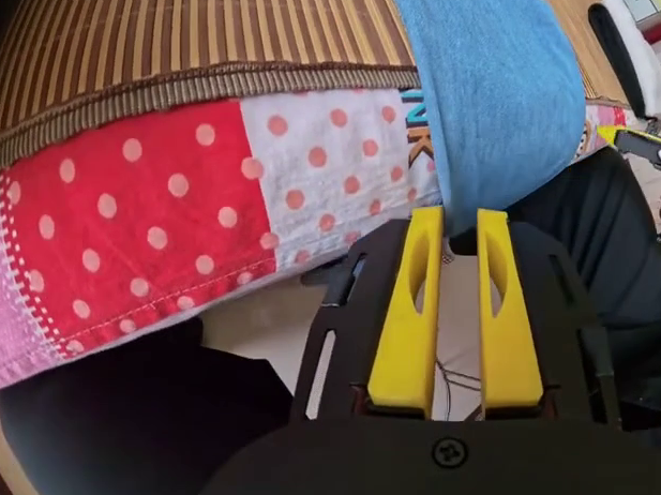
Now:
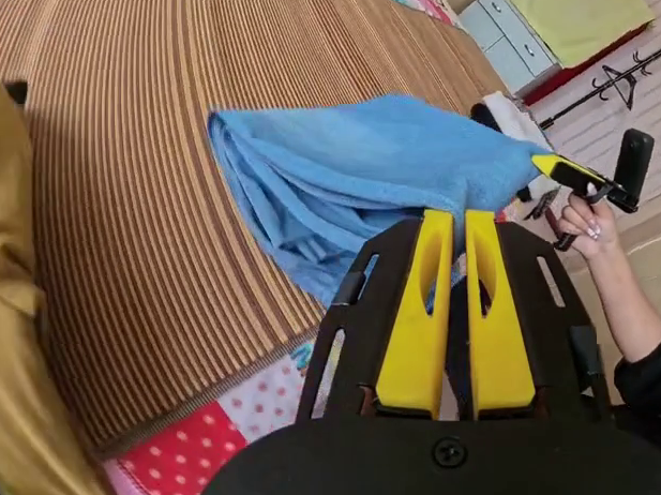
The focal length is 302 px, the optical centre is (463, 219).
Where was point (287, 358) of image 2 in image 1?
[391, 89]
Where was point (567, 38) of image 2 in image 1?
out of view
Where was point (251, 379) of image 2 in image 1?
[320, 88]
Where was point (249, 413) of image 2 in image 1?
[292, 144]
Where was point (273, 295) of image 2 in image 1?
[392, 12]
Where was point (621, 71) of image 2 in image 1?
out of view
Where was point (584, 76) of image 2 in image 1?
out of view
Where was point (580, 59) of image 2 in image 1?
out of view
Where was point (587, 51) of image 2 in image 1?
out of view
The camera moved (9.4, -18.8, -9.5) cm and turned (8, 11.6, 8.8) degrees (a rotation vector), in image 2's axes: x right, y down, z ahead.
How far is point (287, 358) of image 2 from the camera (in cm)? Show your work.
In image 1: (391, 89)
Lens distortion: too large to triangulate
Estimated depth ≈ 26.2 cm
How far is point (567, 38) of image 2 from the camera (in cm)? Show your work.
In image 1: out of view, so can't triangulate
Estimated depth ≈ 208.6 cm
